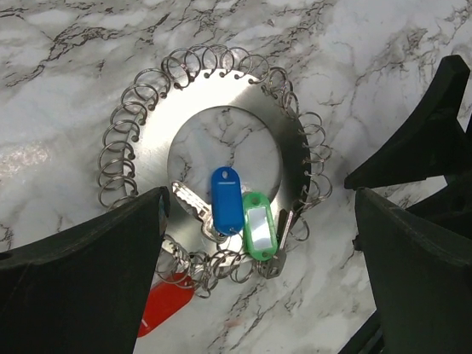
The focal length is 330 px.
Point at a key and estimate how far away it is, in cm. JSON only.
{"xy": [190, 200], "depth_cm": 22.6}
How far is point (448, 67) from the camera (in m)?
0.205
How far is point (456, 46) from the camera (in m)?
0.403
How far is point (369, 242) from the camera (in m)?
0.127
